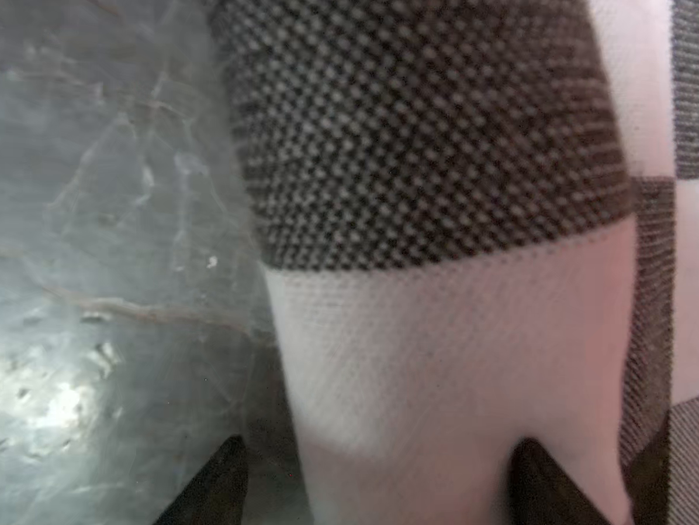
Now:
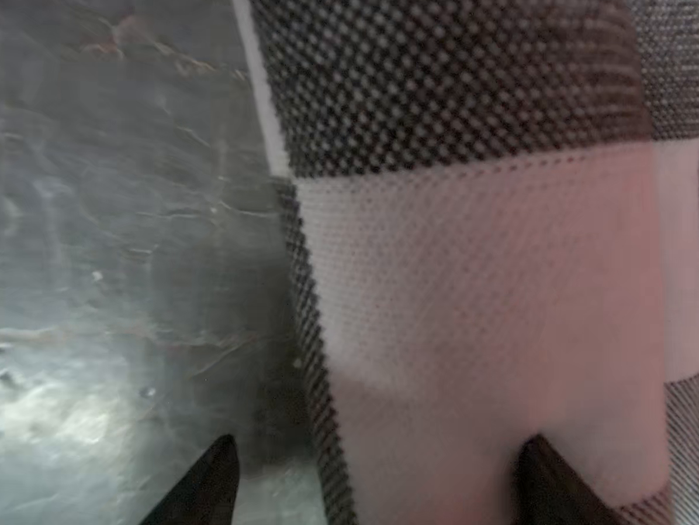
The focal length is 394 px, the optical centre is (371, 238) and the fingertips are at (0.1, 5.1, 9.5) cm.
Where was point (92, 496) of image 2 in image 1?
[156, 489]
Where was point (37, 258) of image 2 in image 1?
[160, 233]
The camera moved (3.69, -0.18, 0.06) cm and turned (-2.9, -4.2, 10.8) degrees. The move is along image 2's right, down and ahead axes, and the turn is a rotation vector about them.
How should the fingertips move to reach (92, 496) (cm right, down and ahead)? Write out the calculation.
Match in image 1: (156, 489)
Lens distortion: small
Corrected for the turn = (156, 489) rotated by (2.9, 4.2, -10.8) degrees = (243, 485)
Parallax in x = 243 − 92 = 151 px
Pixels from centre = 243 − 371 = -128 px
Depth = (focal length × move right − pixels from centre × move ahead) ÷ parallax = (394 × 3.69 − (-128) × 0.06) ÷ 151 = (1453.86 − (-7.68)) ÷ 151 = 1461.54 ÷ 151 = 9.7 cm
Right of the camera ≈ -6.9 cm
Down from the camera ≈ 5.9 cm
From the fingertips = (right, down, depth) − fingertips = (-6.9, 5.9, 9.7) − (0.1, 5.1, 9.5) = (-7.0, 0.8, 0.2) cm
Between the fingers? no
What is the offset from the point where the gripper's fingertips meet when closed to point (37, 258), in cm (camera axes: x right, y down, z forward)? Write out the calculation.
Match in image 1: (160, 233)
Lens distortion: small
Corrected for the turn = (160, 233) rotated by (2.9, 4.2, -10.8) degrees = (197, 249)
Parallax in x = 197 − 37 = 160 px
Pixels from centre = 197 − 371 = -174 px
Depth = (focal length × move right − pixels from centre × move ahead) ÷ parallax = (394 × 3.69 − (-174) × 0.06) ÷ 160 = (1453.86 − (-10.44)) ÷ 160 = 1464.3 ÷ 160 = 9.2 cm
Right of the camera = (x − centre x) × depth ÷ focal length = (37 − 371) × 9.2 ÷ 394 = -7.8 cm
Down from the camera = (y − centre y) × depth ÷ focal length = (258 − 238) × 9.2 ÷ 394 = 0.5 cm
From the fingertips = (right, down, depth) − fingertips = (-7.8, 0.5, 9.2) − (0.1, 5.1, 9.5) = (-7.9, -4.6, -0.3) cm
Between the fingers? no
